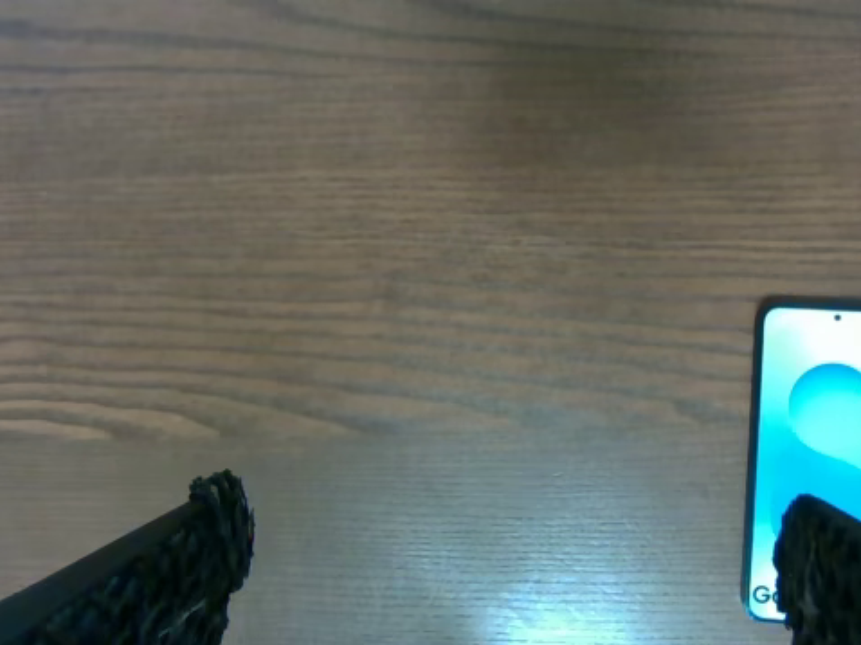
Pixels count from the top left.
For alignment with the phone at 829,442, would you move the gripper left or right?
Right, no doubt.
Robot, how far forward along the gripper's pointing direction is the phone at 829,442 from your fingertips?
Close to 16.4 cm.
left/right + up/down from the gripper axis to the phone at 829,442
Move 15.8 cm to the right and 10.7 cm down.
